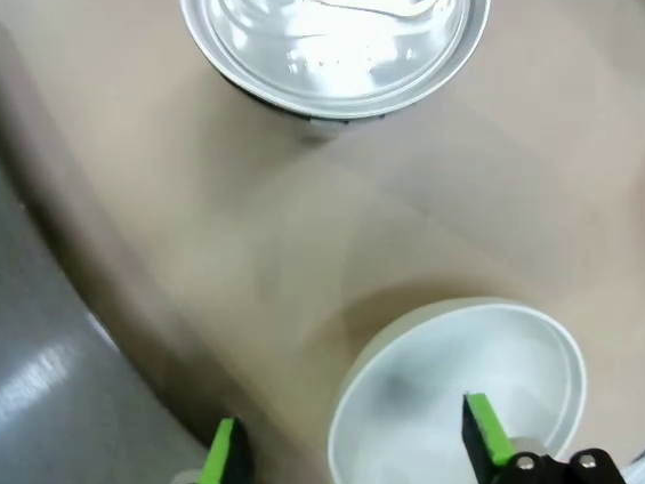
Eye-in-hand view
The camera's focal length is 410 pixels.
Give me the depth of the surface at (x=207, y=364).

18.1 cm from the camera.

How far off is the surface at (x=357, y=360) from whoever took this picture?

17.3 cm from the camera.

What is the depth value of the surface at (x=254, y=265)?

Around 17.4 cm.

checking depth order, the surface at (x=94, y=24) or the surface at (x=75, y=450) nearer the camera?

The surface at (x=94, y=24), it seems.

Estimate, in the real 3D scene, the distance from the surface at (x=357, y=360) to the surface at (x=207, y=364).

Approximately 7.0 cm.

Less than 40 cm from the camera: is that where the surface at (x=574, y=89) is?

yep

